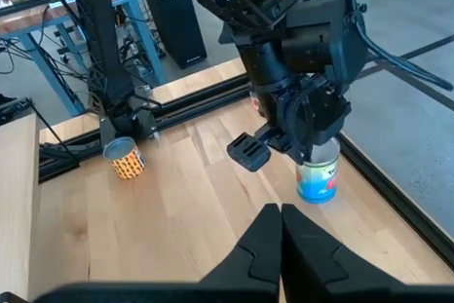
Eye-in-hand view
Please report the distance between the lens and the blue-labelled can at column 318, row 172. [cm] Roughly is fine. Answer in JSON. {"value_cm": 47}
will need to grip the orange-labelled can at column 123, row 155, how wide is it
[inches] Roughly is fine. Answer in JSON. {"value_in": 2}
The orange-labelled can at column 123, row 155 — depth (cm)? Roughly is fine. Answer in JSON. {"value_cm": 61}
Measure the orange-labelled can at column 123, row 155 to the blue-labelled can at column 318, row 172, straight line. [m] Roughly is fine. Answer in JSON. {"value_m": 0.37}
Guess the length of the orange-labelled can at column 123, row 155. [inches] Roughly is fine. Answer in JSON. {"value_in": 3}
